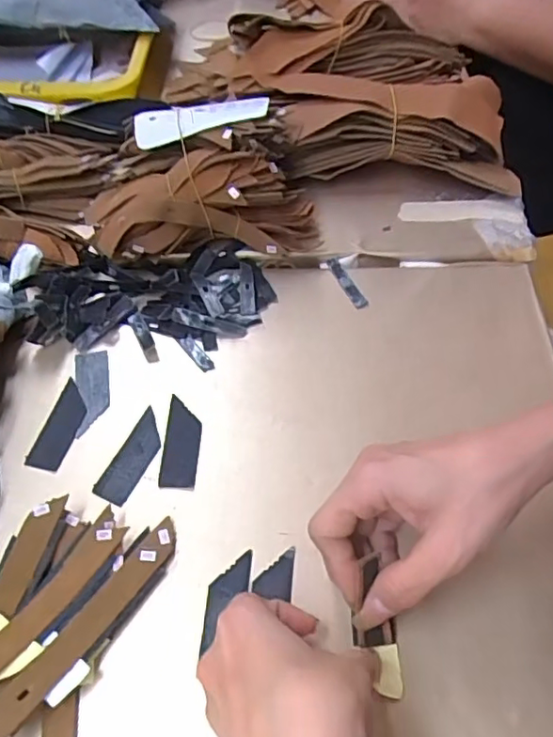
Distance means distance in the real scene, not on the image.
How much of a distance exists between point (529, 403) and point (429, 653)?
17.5cm

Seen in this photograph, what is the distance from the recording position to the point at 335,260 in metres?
0.472

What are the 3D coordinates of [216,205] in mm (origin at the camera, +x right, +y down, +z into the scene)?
(-44, -120, 437)

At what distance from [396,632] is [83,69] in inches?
23.44

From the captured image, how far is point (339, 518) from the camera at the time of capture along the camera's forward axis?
29.6 cm

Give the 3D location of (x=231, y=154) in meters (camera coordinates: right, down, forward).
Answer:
(-0.032, -0.153, 0.425)

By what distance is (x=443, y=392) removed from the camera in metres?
0.408

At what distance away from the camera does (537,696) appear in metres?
0.299

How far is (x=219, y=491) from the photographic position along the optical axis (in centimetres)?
36.5

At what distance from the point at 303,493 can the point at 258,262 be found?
20.0 cm

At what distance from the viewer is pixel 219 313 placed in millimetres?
428

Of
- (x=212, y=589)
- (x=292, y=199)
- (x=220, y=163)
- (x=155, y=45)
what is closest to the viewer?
(x=212, y=589)

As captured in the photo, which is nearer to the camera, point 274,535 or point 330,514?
point 330,514

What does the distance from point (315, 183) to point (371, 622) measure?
355mm

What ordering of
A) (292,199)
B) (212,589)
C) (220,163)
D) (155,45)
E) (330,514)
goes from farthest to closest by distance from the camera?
(155,45) > (292,199) > (220,163) > (212,589) > (330,514)

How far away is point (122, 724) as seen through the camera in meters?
0.294

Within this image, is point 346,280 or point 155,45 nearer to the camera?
point 346,280

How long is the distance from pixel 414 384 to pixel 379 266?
11.0cm

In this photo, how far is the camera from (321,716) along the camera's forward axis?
0.664ft

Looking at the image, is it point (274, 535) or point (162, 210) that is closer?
point (274, 535)

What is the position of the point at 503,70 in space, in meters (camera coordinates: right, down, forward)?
(0.240, -0.316, 0.627)

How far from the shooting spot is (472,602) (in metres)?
0.328
